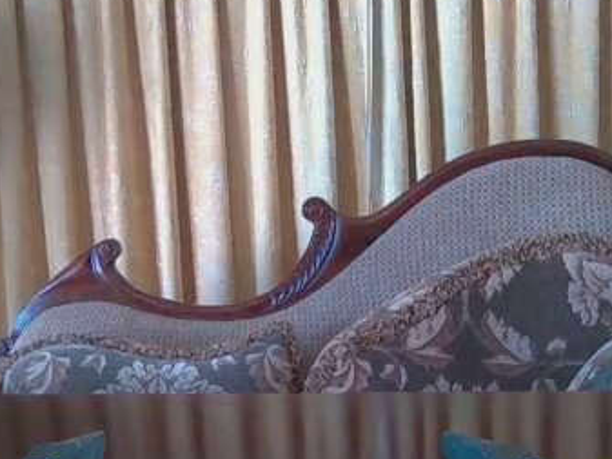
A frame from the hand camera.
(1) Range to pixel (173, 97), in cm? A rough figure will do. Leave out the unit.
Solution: 237
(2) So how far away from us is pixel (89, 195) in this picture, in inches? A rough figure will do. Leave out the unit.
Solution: 96
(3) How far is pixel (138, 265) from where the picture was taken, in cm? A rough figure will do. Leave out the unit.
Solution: 241
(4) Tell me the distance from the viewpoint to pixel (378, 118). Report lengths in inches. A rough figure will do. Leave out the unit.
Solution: 91
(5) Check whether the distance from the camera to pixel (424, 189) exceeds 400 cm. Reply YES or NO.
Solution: NO.
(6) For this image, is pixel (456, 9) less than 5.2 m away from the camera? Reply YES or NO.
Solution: YES.
